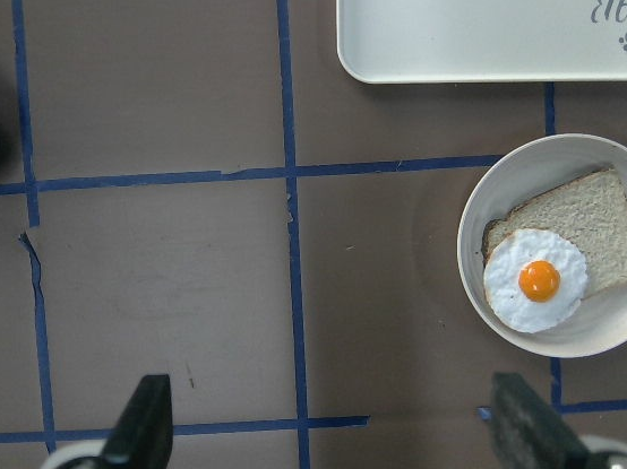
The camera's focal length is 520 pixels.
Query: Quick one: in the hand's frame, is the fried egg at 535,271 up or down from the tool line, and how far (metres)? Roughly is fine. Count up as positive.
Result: -0.04
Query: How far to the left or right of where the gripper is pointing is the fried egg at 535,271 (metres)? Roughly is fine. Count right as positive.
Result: +0.20
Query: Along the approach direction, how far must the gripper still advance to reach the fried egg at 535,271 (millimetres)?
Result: 296
